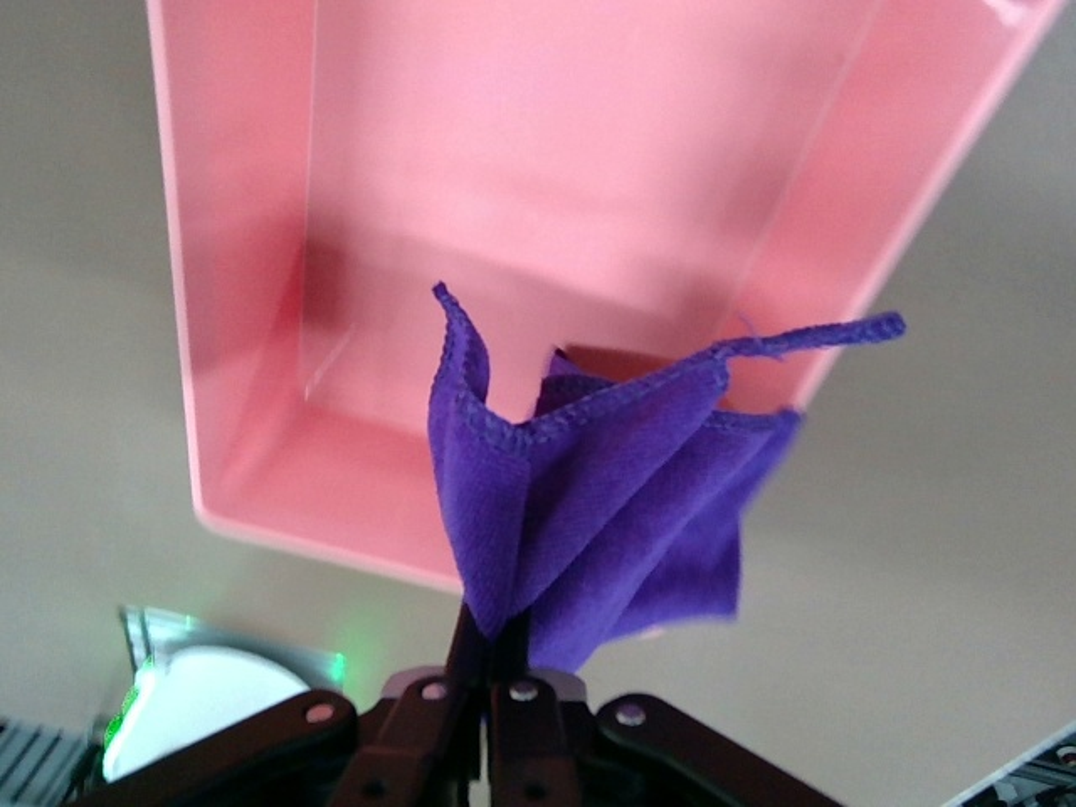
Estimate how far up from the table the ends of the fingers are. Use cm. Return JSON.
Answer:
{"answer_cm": 21.4}
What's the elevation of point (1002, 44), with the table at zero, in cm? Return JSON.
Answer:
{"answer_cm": 9.0}
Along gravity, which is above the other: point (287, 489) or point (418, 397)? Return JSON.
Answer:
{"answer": "point (287, 489)"}
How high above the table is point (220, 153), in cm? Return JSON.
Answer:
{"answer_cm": 7.4}
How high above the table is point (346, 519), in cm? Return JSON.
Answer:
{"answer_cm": 7.8}
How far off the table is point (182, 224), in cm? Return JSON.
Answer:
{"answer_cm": 9.8}
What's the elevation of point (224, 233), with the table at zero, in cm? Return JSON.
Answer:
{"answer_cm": 7.3}
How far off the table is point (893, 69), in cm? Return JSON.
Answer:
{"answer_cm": 3.6}
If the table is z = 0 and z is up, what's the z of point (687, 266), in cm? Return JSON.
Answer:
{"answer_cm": 0.0}
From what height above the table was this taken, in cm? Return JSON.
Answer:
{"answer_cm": 31.1}
